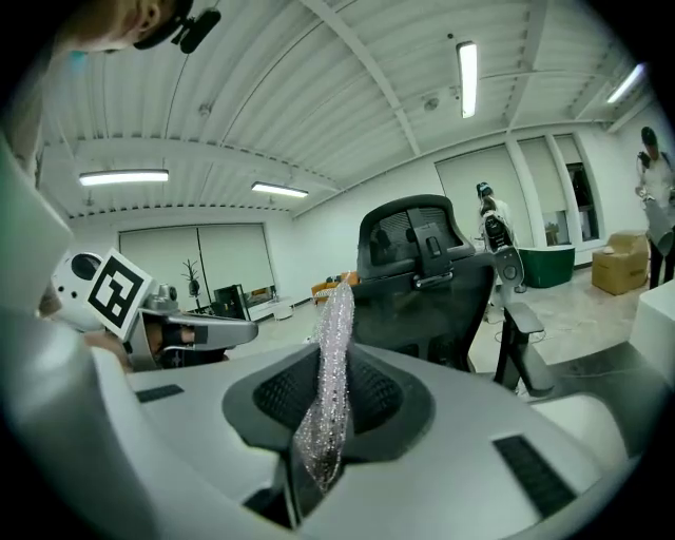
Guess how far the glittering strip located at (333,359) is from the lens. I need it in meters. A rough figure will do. It's roughly 0.09 meters from the lens.
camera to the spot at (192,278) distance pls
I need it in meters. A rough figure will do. Depth: 2.54 meters.
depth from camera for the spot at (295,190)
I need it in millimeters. Somewhere near 2778 millimeters.
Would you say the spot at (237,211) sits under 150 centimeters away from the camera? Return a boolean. false
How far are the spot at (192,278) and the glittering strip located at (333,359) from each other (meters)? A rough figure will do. ~3.78 meters
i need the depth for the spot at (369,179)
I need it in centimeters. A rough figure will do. The depth is 335 centimeters.
